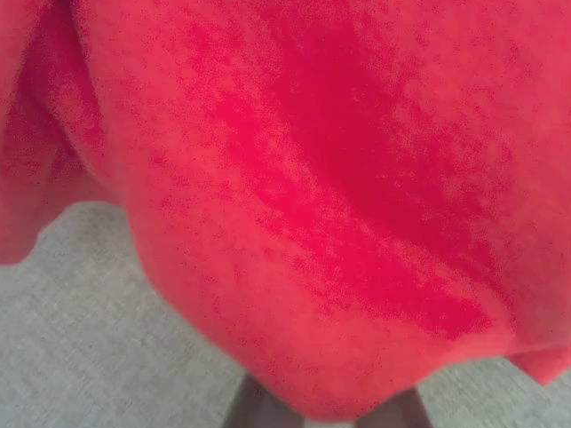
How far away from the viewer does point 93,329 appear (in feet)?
0.409

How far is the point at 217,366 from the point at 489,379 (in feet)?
0.240

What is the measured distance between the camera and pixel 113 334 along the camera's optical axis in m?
0.124

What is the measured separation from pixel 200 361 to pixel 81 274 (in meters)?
0.041

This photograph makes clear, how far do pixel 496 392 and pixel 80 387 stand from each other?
11.4cm

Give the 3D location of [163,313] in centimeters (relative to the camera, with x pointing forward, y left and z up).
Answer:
(12.2, 3.3, -2.8)

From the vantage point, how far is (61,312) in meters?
0.126

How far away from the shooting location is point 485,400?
111 millimetres

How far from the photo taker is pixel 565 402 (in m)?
0.109

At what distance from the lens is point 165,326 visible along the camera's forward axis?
0.401 feet

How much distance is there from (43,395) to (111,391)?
0.067 ft

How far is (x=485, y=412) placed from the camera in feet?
0.365

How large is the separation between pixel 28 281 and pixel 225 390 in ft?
0.210

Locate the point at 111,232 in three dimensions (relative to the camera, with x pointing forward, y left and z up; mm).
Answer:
(125, 48, -5)

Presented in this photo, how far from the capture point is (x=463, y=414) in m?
0.112

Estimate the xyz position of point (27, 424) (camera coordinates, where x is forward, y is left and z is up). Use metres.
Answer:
(0.127, 0.073, -0.060)

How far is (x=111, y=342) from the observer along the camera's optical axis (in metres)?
0.124
